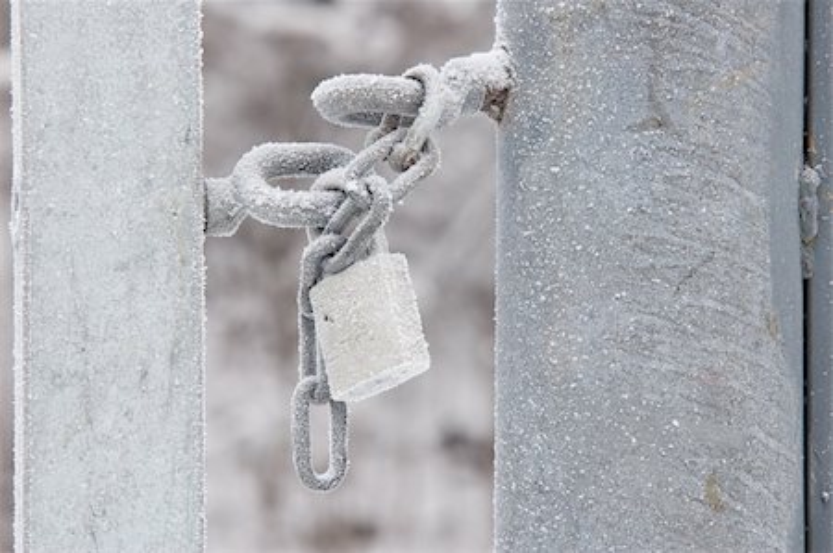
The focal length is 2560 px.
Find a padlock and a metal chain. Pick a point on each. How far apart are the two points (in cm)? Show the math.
Padlock: at (369, 328), depth ≈ 85.9 cm
Metal chain: at (350, 198), depth ≈ 85.8 cm
Gap in the image plane ≈ 4.4 cm
Depth gap = 85.9 - 85.8 = 0.1 cm
Distance = sqrt(gap in the image plane^2 + depth gap^2) = sqrt(4.4^2 + 0.1^2) = 4.4 cm
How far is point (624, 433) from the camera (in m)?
0.888
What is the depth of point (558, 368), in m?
0.897
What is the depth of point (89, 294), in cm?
82.0
